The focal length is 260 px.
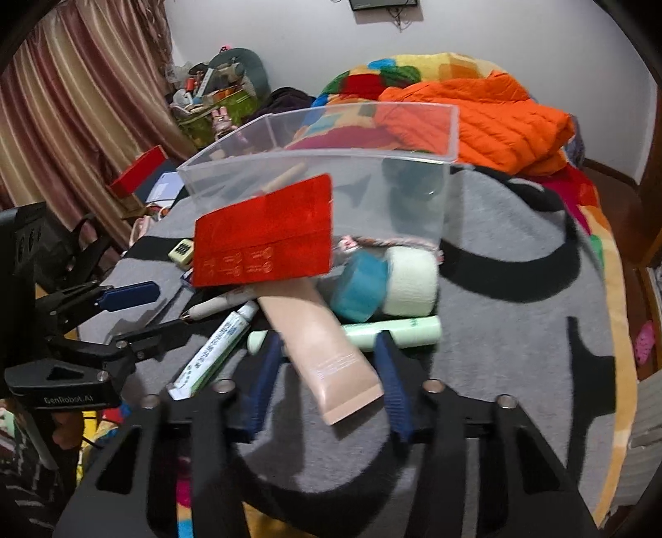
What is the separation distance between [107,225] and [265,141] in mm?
1687

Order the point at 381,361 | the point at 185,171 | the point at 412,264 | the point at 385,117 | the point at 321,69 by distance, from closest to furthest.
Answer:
the point at 381,361
the point at 412,264
the point at 185,171
the point at 385,117
the point at 321,69

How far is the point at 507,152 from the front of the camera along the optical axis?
320 mm

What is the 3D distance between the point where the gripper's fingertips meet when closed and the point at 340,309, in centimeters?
2.0

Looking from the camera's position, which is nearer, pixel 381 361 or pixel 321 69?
pixel 381 361

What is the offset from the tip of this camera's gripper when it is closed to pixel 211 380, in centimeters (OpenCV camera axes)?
(-7.4, 3.1, 1.3)

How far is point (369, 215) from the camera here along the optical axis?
17.5 cm

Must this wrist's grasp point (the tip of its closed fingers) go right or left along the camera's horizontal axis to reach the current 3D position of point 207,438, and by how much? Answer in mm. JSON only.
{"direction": "left", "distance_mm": 33}

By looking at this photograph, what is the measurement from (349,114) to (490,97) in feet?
1.480

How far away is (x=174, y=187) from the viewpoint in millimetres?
797

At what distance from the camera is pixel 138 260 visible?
0.260m

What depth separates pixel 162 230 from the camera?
0.285m

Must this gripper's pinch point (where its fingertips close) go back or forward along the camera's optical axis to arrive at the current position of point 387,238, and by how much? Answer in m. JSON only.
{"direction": "forward", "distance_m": 0.055}

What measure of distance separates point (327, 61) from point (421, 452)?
75.83 inches

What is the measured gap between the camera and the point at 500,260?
6.21 inches

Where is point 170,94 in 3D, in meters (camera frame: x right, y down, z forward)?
(-1.259, -1.464, 1.392)

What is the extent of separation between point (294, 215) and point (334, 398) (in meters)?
0.092

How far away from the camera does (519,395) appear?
98 mm

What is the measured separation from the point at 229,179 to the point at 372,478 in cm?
24.1

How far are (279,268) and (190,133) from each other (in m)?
2.055

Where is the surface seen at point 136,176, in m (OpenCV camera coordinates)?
(-0.830, -0.429, 0.833)

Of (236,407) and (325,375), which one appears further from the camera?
(325,375)

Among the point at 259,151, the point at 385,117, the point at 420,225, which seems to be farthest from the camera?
the point at 259,151

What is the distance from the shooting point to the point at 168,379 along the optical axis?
5.72 inches

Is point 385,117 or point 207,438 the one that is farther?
point 385,117

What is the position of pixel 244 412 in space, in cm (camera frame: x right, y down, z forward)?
(-2.5, 4.3, 6.8)

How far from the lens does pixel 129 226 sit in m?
1.389
